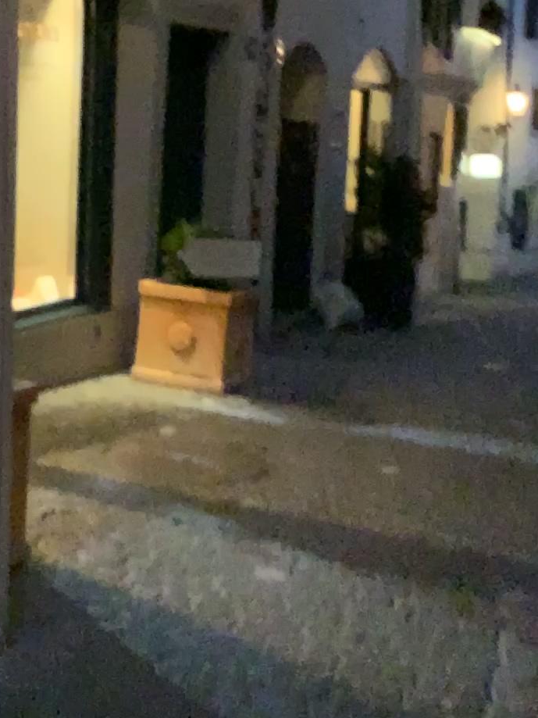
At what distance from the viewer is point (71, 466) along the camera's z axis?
15.6 feet

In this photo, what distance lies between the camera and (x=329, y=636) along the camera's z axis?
3.44 metres

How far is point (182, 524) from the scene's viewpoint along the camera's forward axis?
166 inches

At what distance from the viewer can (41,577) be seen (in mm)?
3645

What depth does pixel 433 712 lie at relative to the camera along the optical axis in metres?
3.06

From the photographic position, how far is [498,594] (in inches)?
154

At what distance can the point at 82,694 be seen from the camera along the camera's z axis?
2.94 metres
